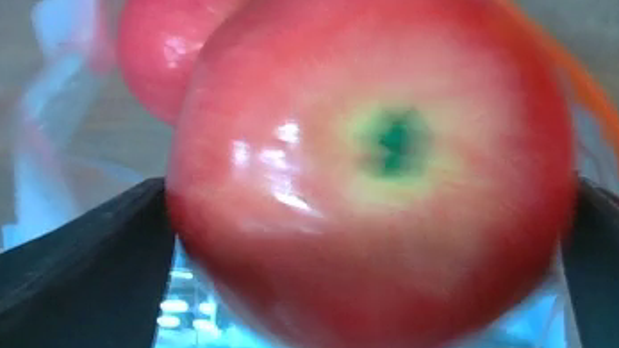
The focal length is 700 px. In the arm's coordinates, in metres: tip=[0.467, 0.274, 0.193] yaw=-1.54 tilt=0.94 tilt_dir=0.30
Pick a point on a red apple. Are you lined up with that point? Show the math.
Red apple: at (375, 150)
Going straight down, the gripper lands at: (364, 191)
Gap right in the picture ~ 0.011 m
Gap up in the picture ~ 0.011 m
Picture right, in the arm's axes = (cos(yaw), sin(yaw)) = (cos(-1.54), sin(-1.54)) = (0.031, -1.000)
Picture up, in the arm's axes = (-sin(yaw), cos(yaw)) = (1.000, 0.031)
Move = gap right * picture right + gap up * picture up = 0.011 * (0.031, -1.000) + 0.011 * (1.000, 0.031) = (0.011, -0.011) m
Goal = tip + move = (0.467, 0.274) + (0.011, -0.011) = (0.478, 0.263) m
Length of the move = sqrt(0.011**2 + (-0.011)**2) = 0.016 m
Lined up (within 0.02 m)? 0.016 < 0.02, so yes
